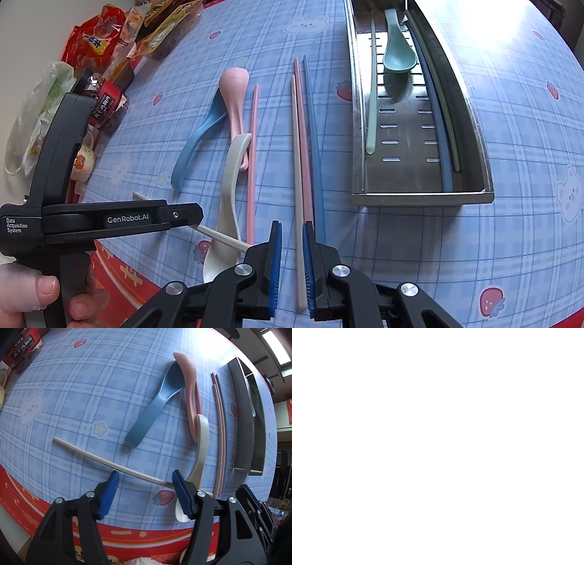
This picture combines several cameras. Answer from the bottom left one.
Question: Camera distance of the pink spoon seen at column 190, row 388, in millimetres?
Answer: 125

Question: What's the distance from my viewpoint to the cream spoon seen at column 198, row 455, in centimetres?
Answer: 10.9

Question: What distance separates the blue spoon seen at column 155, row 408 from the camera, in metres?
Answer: 0.119

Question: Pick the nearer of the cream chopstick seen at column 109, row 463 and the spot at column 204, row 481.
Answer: cream chopstick seen at column 109, row 463

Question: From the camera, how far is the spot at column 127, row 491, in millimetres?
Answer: 123

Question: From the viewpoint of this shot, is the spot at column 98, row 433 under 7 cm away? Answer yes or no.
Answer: No.

